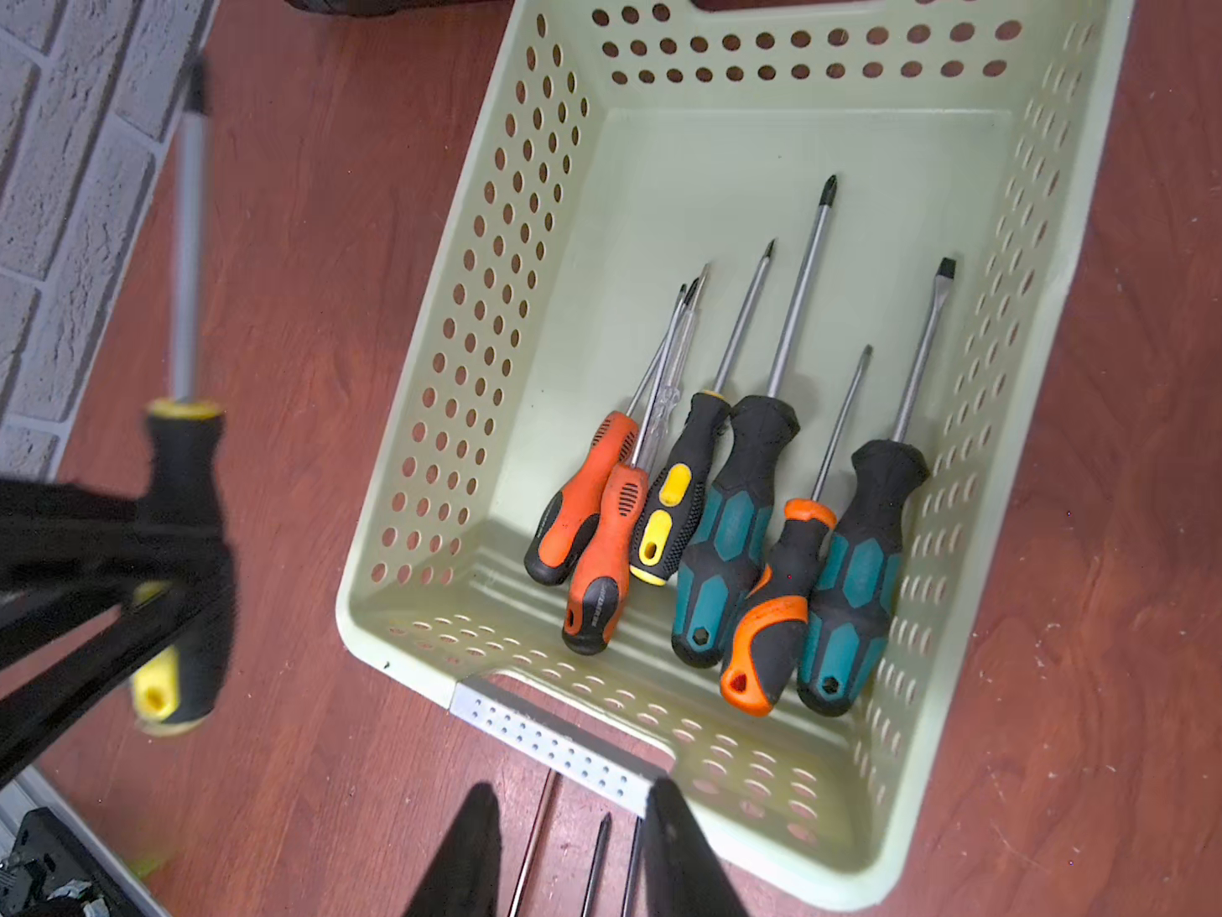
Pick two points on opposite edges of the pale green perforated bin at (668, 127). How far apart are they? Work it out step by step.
Actual size ≈ 21.2 cm
Edges: (426, 294), (1016, 465)
Apparent size = √((1016 - 426)² + (465 - 294)²) = 614 px
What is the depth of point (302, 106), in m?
0.419
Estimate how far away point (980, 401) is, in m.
0.187
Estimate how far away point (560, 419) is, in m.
0.296
